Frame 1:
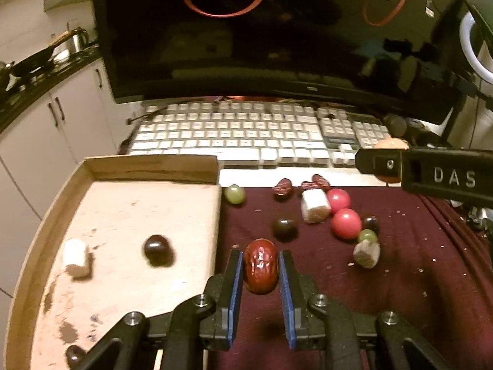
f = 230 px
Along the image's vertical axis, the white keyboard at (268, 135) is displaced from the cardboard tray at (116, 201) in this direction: up.
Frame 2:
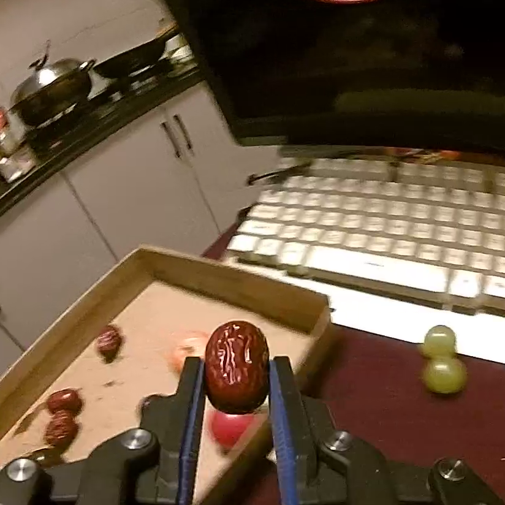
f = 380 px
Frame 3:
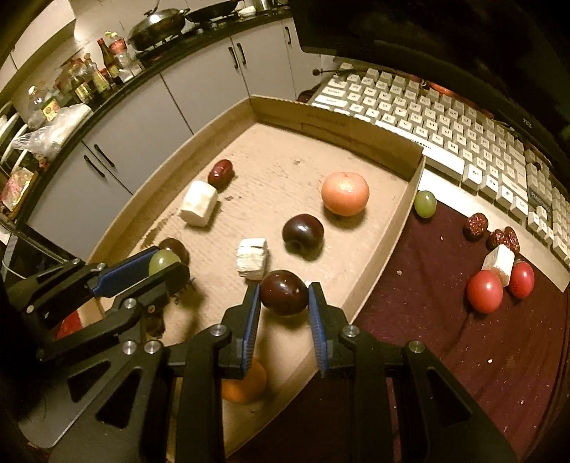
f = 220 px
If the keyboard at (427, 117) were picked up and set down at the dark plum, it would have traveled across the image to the left.
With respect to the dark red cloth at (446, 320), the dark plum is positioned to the left in the frame.
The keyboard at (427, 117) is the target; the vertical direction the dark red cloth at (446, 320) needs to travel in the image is up.
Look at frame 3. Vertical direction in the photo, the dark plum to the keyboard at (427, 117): up.
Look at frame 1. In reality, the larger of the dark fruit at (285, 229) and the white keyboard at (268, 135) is the white keyboard.
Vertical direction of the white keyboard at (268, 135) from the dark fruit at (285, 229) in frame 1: up
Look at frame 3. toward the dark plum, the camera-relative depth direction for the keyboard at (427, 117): closer
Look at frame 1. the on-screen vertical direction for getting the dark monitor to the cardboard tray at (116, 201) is down
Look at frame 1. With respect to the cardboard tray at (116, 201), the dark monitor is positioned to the right in the frame.
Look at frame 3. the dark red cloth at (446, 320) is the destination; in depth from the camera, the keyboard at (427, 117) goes closer
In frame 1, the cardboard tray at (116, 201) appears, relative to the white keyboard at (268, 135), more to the left.
